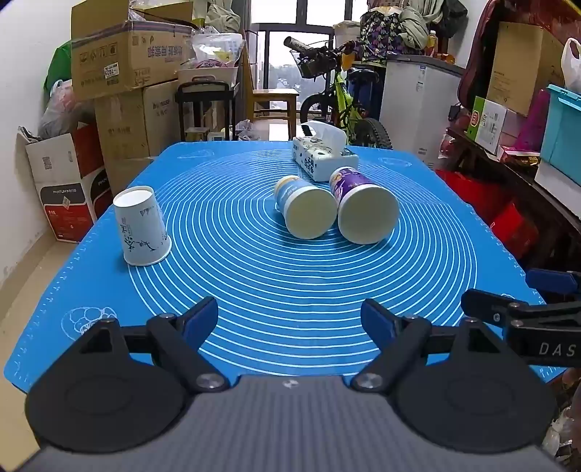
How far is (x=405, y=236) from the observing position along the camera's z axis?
0.360m

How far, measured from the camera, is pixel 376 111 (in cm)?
187.6

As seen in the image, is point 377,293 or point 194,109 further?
point 194,109

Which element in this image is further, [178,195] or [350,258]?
[178,195]

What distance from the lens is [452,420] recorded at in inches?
1.60

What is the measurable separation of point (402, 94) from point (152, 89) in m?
1.409

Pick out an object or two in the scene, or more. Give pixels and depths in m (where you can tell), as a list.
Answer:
- bicycle (341, 94)
- tissue box (323, 160): 0.455 m
- white paper cup (142, 227): 0.265 m
- blue-and-white cup (305, 207): 0.318 m
- white cabinet (418, 94): 1.221 m
- blue mat (291, 276): 0.289 m

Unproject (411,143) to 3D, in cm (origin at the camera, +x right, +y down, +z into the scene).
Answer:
(68.4, -53.3, 137.8)

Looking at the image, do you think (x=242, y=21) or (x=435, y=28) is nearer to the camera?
(x=435, y=28)

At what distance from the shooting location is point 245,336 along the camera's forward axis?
8.89 inches

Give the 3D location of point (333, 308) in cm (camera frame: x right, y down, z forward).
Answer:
(4.1, 7.0, 25.6)

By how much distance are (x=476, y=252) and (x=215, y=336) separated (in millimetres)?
366

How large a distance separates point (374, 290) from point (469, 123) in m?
1.141

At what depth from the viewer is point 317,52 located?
45.98 inches

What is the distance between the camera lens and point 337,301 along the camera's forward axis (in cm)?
26.3

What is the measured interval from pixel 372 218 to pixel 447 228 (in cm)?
16.6

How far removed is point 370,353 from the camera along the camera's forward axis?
0.215m

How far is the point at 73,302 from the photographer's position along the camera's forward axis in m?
0.225
